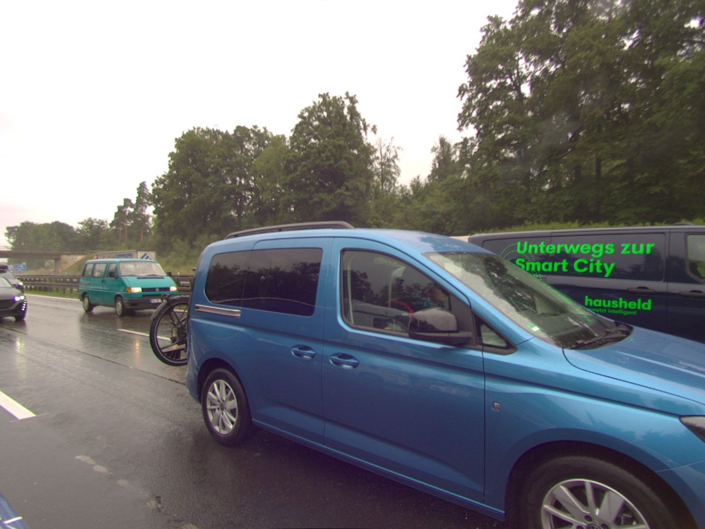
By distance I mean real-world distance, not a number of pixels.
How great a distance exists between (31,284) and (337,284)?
119ft

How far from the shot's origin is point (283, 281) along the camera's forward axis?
3259mm

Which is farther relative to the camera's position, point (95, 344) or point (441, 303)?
point (95, 344)

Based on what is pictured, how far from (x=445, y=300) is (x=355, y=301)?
3.43 feet

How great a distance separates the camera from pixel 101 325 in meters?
14.6

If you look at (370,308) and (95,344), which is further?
(95,344)

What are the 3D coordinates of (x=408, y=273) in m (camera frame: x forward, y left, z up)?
(2.72, -0.34, -0.05)

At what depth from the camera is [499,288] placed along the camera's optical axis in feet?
12.1

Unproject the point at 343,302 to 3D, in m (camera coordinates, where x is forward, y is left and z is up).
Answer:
(3.44, 0.07, -0.29)

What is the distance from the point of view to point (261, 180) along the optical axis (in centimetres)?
7524

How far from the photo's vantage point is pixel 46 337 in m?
9.78

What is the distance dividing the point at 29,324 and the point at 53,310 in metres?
4.98

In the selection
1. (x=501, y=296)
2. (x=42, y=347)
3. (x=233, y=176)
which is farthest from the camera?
(x=233, y=176)

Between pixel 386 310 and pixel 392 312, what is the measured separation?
5 centimetres

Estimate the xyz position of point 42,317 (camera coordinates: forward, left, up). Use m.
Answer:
(14.08, 10.34, -1.71)

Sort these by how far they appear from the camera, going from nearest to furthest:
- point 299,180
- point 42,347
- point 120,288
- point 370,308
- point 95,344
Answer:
point 370,308
point 42,347
point 120,288
point 95,344
point 299,180

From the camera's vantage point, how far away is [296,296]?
3.13 meters

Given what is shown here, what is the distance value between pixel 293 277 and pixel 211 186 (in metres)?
79.8

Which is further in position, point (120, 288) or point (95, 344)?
point (95, 344)

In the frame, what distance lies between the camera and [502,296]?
3677mm

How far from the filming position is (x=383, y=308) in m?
3.83

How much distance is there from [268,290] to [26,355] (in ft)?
22.6

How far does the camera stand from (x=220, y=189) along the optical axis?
73358 mm
